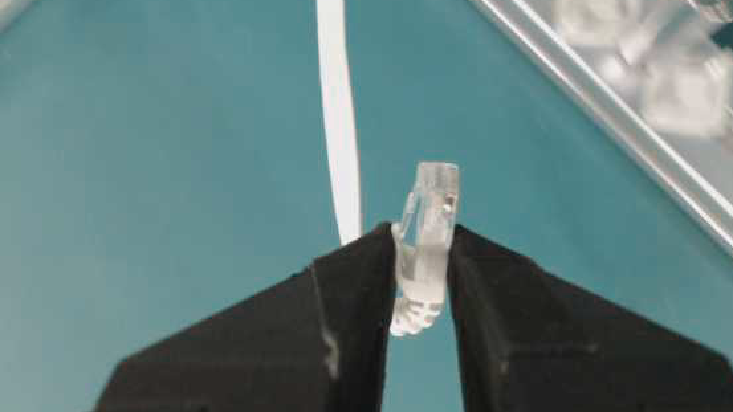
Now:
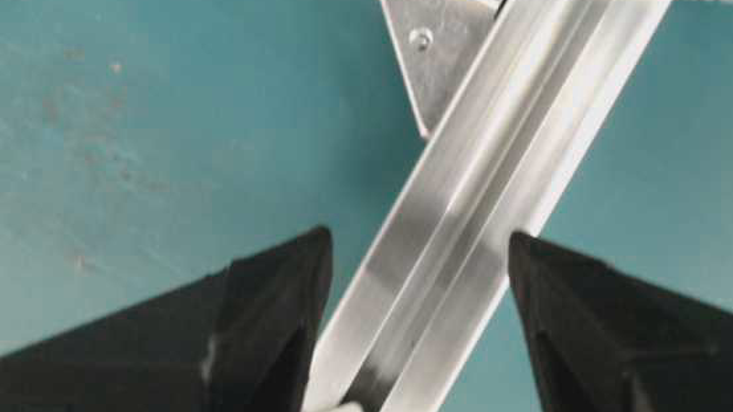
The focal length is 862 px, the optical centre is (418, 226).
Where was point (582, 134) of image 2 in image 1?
out of view
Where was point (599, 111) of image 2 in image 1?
out of view
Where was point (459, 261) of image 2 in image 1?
out of view
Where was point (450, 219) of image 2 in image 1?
out of view
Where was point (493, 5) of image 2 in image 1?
out of view
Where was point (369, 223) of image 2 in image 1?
out of view
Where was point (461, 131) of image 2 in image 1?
out of view
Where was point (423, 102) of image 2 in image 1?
out of view
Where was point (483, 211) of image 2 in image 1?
out of view
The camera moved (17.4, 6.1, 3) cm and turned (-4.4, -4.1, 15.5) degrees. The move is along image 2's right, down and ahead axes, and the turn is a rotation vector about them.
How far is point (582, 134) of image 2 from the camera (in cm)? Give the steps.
In image 1: out of view, so can't triangulate
Estimated depth ~ 18.0 cm
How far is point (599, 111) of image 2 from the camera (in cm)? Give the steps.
In image 1: out of view, so can't triangulate
Estimated depth ~ 18.0 cm
